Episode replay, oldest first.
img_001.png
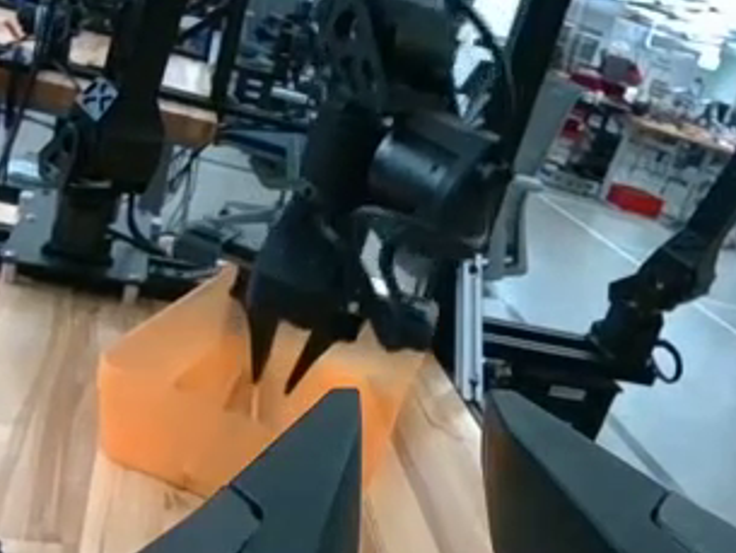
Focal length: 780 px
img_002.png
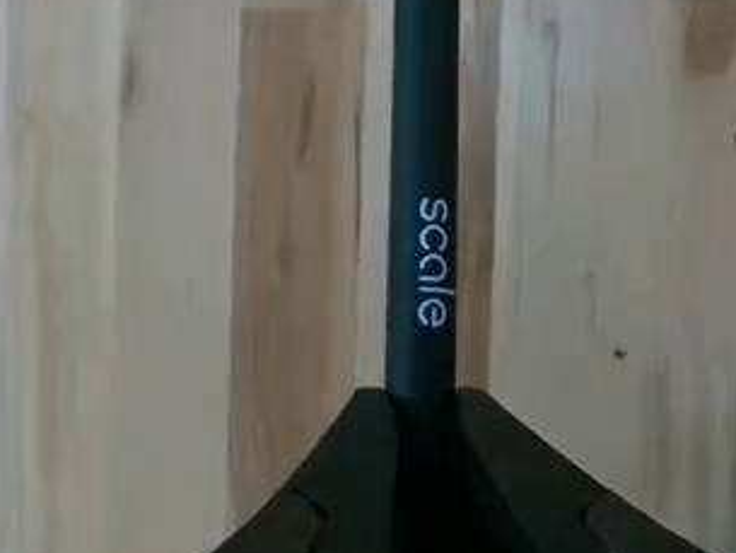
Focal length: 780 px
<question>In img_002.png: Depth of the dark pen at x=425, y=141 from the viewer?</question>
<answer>10.2 centimetres</answer>
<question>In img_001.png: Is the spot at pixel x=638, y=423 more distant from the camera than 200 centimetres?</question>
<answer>Yes</answer>
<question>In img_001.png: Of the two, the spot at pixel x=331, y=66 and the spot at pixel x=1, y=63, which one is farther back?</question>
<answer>The spot at pixel x=1, y=63</answer>
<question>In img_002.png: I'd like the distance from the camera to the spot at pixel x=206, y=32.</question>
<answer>26.8 centimetres</answer>
